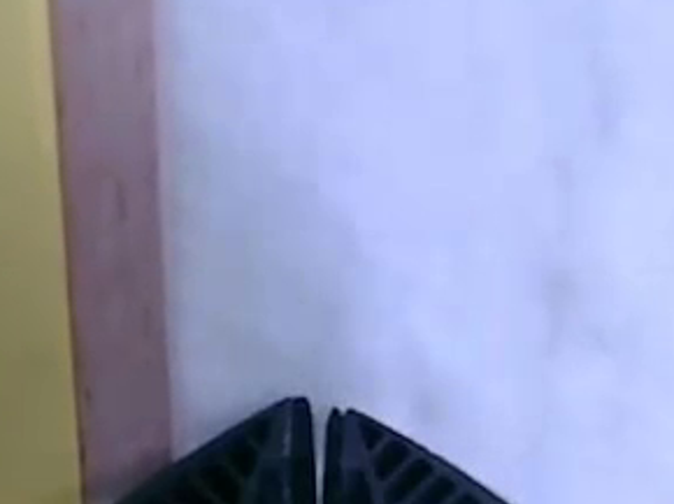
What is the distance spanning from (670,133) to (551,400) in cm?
3.2

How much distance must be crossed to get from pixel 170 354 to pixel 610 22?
0.059 m

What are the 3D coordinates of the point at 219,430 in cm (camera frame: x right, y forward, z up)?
(-1.4, 12.1, -2.1)

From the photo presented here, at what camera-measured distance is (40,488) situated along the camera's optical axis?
0.115 meters

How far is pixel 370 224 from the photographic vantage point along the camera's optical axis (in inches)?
4.43

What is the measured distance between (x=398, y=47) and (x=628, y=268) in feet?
0.113

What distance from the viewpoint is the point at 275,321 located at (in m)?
0.116

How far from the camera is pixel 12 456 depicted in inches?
4.47

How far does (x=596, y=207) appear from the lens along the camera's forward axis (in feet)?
0.363

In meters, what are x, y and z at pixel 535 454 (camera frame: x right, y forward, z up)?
(0.023, 0.120, -0.024)

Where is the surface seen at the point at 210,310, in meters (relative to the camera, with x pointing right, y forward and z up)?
(-0.014, 0.116, -0.006)

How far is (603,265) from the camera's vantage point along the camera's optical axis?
0.369 feet

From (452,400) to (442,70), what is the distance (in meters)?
0.037

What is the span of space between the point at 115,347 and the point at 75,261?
0.010 metres

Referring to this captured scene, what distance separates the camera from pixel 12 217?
105mm

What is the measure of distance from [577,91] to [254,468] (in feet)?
0.171

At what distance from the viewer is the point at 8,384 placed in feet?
0.364

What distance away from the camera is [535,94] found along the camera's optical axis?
10.7cm
